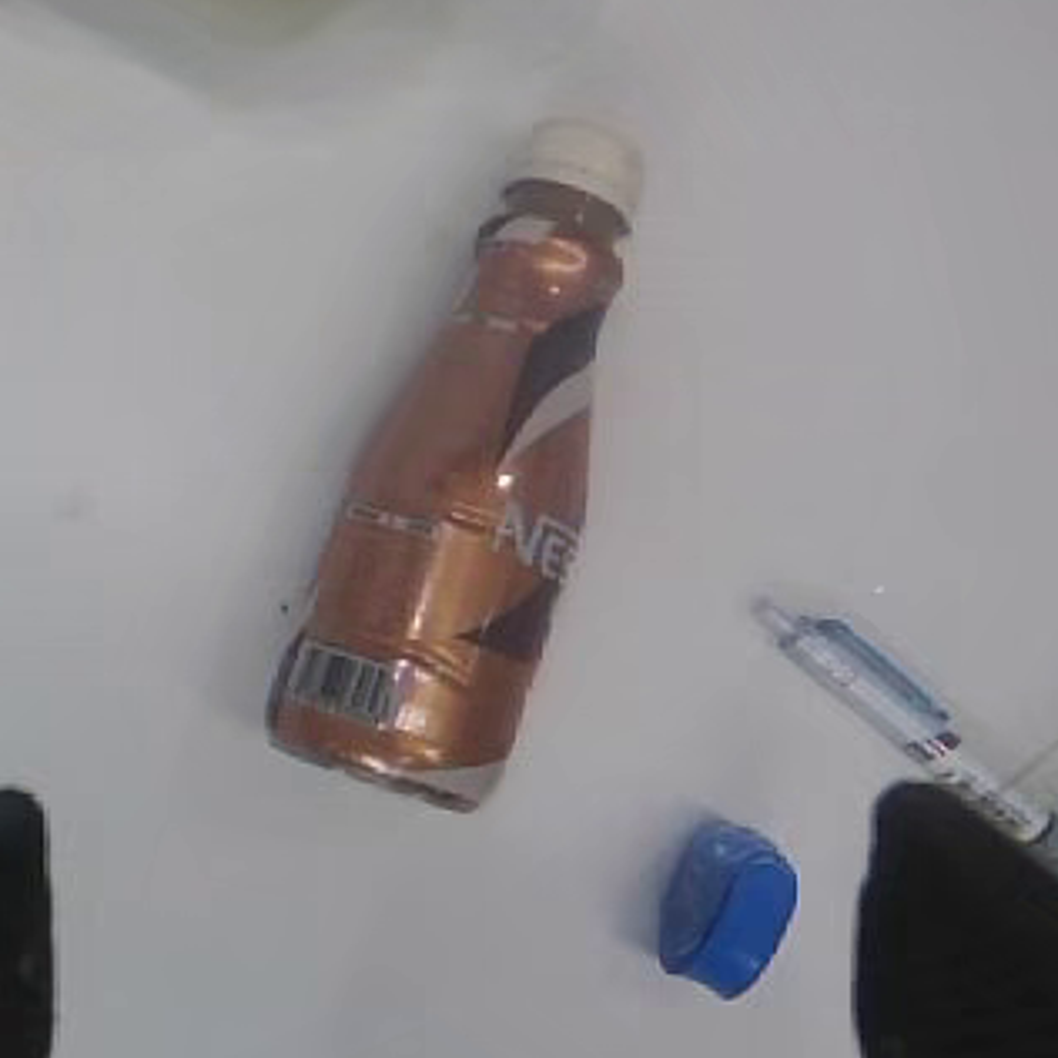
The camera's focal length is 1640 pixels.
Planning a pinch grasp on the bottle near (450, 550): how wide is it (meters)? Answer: 0.05 m
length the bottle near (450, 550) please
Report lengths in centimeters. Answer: 16 cm
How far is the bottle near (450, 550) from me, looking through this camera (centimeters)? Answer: 36 cm
